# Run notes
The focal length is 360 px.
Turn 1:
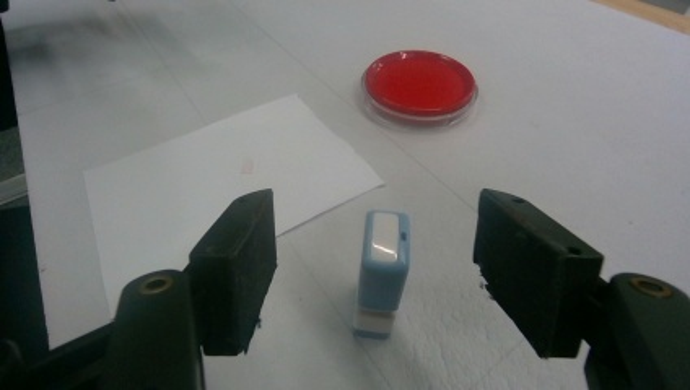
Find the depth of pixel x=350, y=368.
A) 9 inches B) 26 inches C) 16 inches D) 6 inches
D) 6 inches
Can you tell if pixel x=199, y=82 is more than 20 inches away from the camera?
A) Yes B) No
B) No
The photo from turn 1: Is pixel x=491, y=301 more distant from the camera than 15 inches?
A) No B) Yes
A) No
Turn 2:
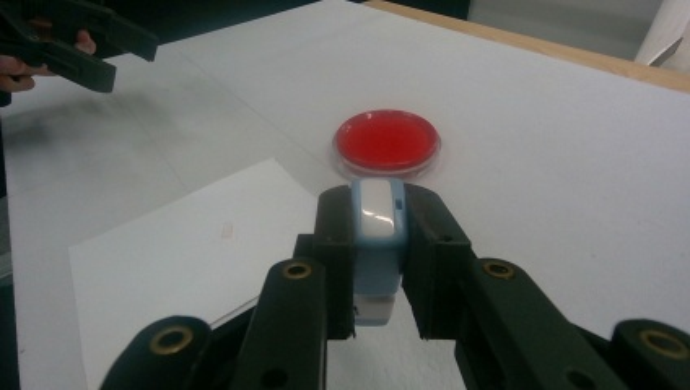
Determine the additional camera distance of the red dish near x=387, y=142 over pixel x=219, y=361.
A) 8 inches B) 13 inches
A) 8 inches
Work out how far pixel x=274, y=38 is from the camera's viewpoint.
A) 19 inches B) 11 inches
A) 19 inches
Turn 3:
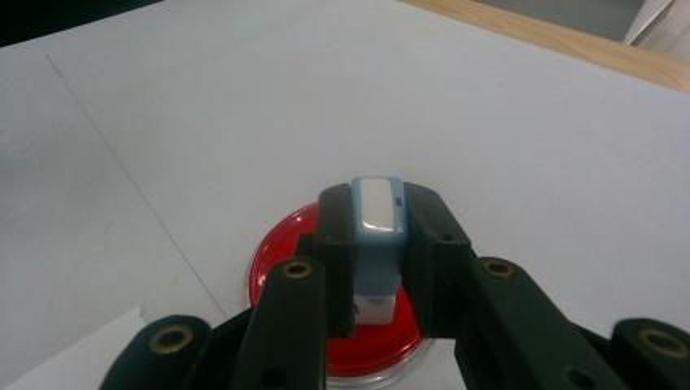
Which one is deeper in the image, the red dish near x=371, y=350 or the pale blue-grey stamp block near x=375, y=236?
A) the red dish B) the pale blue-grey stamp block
A) the red dish
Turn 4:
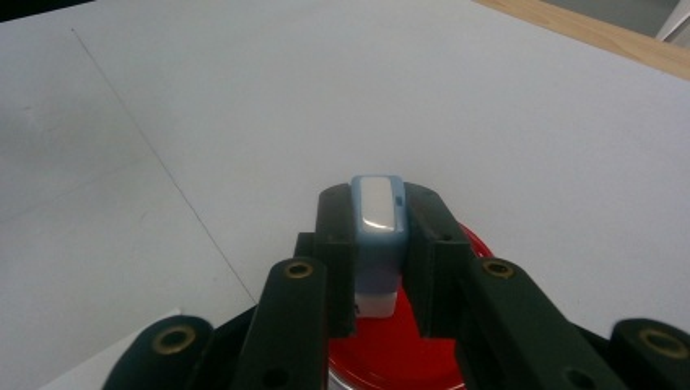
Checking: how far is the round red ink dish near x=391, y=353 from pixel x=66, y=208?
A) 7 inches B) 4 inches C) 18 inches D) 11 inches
A) 7 inches
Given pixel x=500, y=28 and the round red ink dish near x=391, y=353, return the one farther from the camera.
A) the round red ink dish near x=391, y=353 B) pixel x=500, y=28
B) pixel x=500, y=28
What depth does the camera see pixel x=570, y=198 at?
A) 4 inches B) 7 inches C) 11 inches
B) 7 inches
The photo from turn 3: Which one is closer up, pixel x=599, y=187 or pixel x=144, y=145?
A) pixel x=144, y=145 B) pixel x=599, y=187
B) pixel x=599, y=187
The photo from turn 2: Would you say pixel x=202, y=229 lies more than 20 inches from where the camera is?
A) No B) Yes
A) No
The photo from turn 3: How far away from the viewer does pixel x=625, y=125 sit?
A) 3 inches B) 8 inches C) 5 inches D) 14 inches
B) 8 inches
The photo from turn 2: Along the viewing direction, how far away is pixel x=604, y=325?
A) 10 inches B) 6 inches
B) 6 inches
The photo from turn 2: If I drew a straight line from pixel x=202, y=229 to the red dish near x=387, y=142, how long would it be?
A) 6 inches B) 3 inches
A) 6 inches
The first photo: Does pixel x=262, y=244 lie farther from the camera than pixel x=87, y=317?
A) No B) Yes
A) No
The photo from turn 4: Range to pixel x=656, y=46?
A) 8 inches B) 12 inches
B) 12 inches
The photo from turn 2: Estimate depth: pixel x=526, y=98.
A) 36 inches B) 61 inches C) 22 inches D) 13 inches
D) 13 inches
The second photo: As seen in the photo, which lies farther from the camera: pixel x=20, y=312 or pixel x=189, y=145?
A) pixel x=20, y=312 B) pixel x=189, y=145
B) pixel x=189, y=145
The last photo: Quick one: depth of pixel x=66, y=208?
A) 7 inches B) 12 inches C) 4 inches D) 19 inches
A) 7 inches
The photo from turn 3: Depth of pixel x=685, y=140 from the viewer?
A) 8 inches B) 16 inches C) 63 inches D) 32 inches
A) 8 inches
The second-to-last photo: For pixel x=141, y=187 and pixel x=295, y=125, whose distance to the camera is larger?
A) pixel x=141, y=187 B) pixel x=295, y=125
B) pixel x=295, y=125
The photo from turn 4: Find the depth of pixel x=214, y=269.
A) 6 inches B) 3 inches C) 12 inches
A) 6 inches
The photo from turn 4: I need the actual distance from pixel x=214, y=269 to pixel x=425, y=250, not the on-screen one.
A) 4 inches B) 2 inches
A) 4 inches
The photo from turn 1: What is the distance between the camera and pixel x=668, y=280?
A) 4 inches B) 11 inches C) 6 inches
C) 6 inches
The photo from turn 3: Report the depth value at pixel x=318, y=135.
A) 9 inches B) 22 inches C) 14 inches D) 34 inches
A) 9 inches
